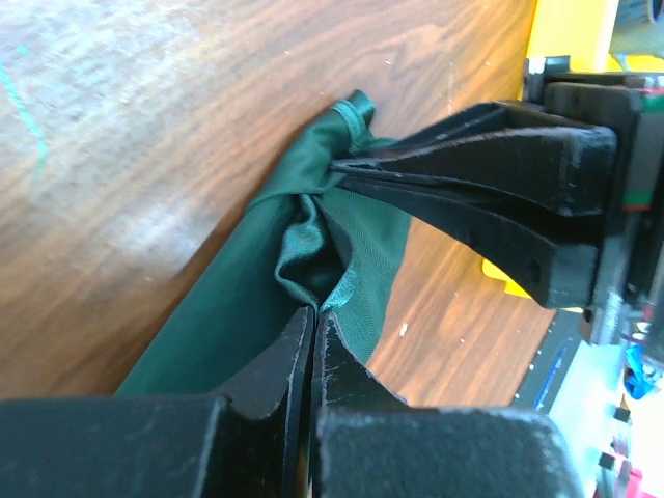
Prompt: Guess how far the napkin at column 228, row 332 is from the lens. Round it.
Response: I'd estimate 17 cm.

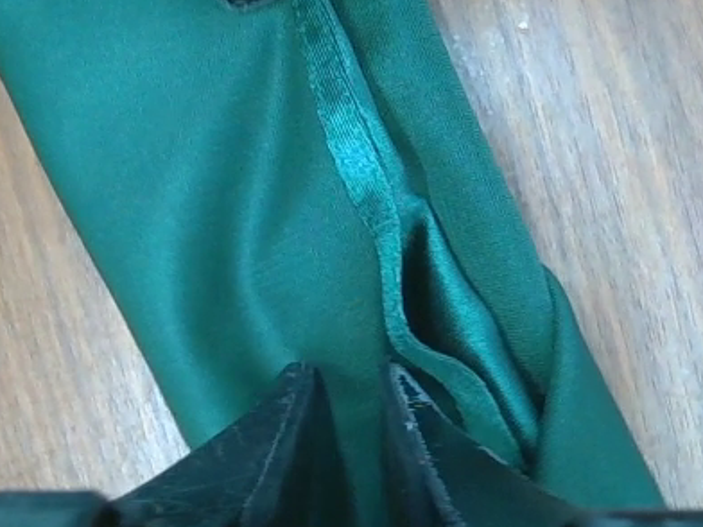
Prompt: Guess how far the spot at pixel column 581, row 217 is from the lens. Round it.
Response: I'd estimate 15 cm.

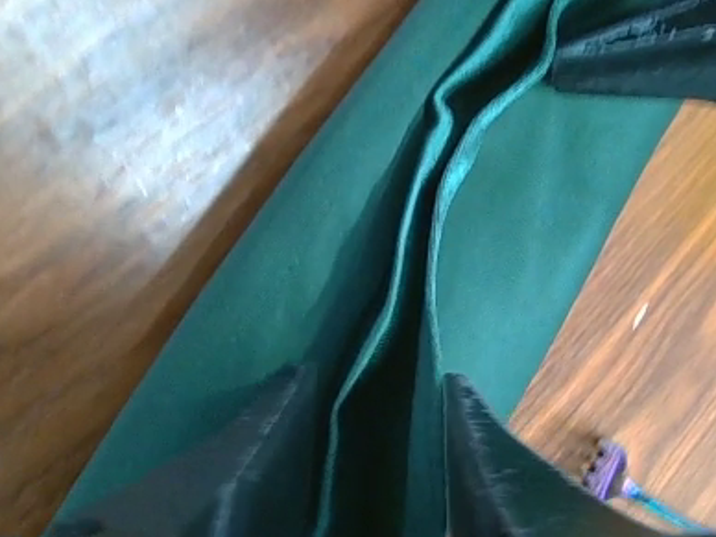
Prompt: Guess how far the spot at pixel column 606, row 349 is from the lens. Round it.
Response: I'd estimate 24 cm.

